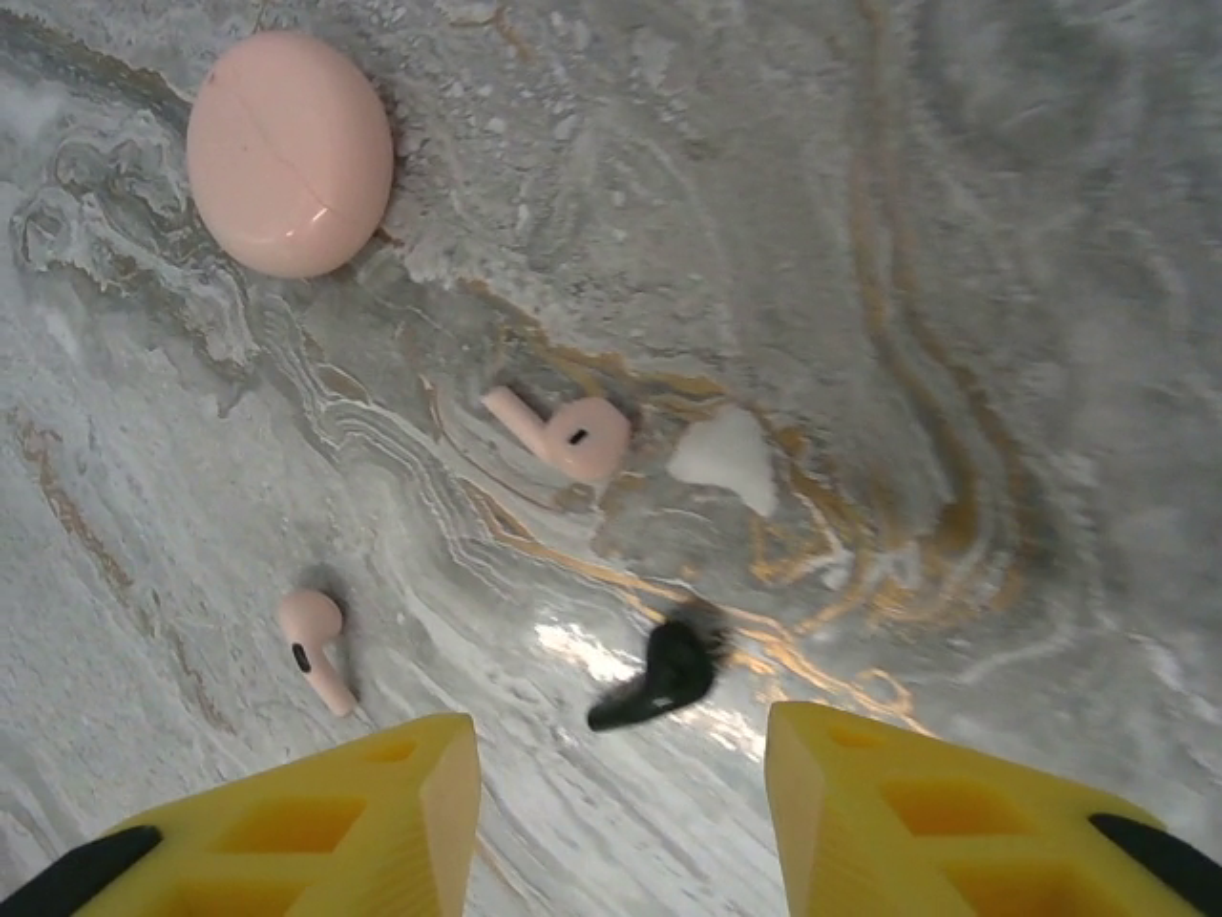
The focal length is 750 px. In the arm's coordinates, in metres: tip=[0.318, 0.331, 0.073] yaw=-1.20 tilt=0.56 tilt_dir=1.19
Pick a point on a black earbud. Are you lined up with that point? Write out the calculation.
Black earbud: pixel (657, 675)
Spot straight below the gripper: (739, 622)
Offset right in the picture ~ -0.014 m
Offset up in the picture ~ -0.008 m
Picture right, in the arm's axes = (cos(yaw), sin(yaw)) = (cos(-1.20), sin(-1.20)) = (0.362, -0.932)
Picture up, in the arm's axes = (-sin(yaw), cos(yaw)) = (0.932, 0.362)
Move = offset right * picture right + offset up * picture up = -0.014 * (0.362, -0.932) + (-0.008) * (0.932, 0.362) = (-0.013, 0.010) m
New position = tip + move = (0.318, 0.331) + (-0.013, 0.010) = (0.305, 0.341) m
Length of the move = sqrt((-0.013)**2 + 0.010**2) = 0.016 m
Lined up (within 0.02 m)? 0.016 < 0.02, so yes
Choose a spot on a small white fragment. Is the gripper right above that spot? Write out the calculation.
Small white fragment: pixel (726, 459)
Spot straight below the gripper: (739, 622)
Offset right in the picture ~ -0.003 m
Offset up in the picture ~ 0.032 m
Picture right, in the arm's axes = (cos(yaw), sin(yaw)) = (cos(-1.20), sin(-1.20)) = (0.362, -0.932)
Picture up, in the arm's axes = (-sin(yaw), cos(yaw)) = (0.932, 0.362)
Move = offset right * picture right + offset up * picture up = -0.003 * (0.362, -0.932) + 0.032 * (0.932, 0.362) = (0.029, 0.014) m
New position = tip + move = (0.318, 0.331) + (0.029, 0.014) = (0.347, 0.345) m
Length of the move = sqrt(0.029**2 + 0.014**2) = 0.032 m
Lined up (within 0.02 m)? 0.032 >= 0.02, so no
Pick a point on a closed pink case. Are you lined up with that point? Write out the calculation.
Closed pink case: pixel (291, 153)
Spot straight below the gripper: (739, 622)
Offset right in the picture ~ -0.084 m
Offset up in the picture ~ 0.095 m
Picture right, in the arm's axes = (cos(yaw), sin(yaw)) = (cos(-1.20), sin(-1.20)) = (0.362, -0.932)
Picture up, in the arm's axes = (-sin(yaw), cos(yaw)) = (0.932, 0.362)
Move = offset right * picture right + offset up * picture up = -0.084 * (0.362, -0.932) + 0.095 * (0.932, 0.362) = (0.058, 0.113) m
New position = tip + move = (0.318, 0.331) + (0.058, 0.113) = (0.376, 0.444) m
Length of the move = sqrt(0.058**2 + 0.113**2) = 0.127 m
Lined up (within 0.02 m)? 0.127 >= 0.02, so no
